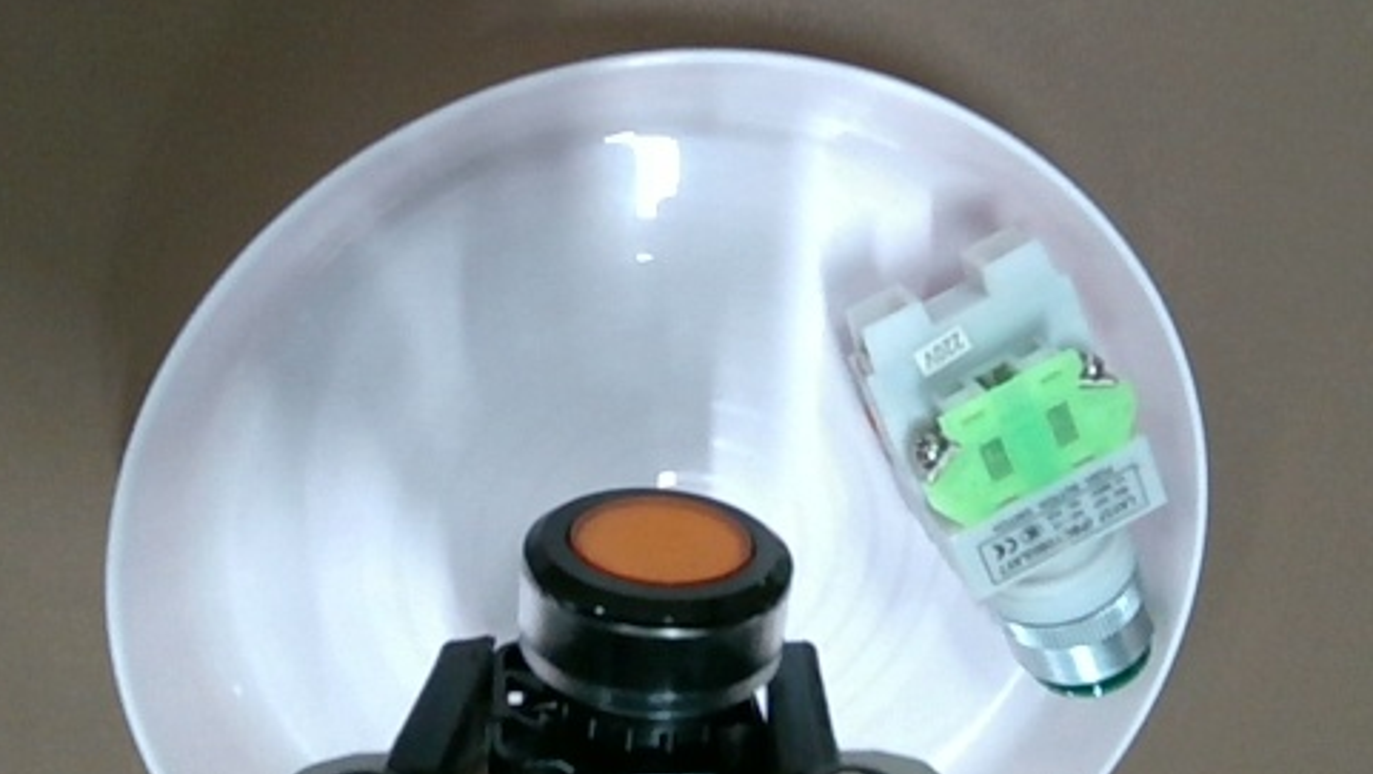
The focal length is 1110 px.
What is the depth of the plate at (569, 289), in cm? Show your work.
Real size: about 17.2 cm
Edges: (129, 450), (1199, 429)
Size in the image = sqrt((1199 - 129)^2 + (450 - 429)^2) = 1070 px
Distance from the camera = focal length * real size / size in the image = 1110 * 17.2 / 1070 = 17.8 cm
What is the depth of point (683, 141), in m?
0.17
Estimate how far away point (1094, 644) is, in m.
0.19
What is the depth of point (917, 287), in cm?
18.6
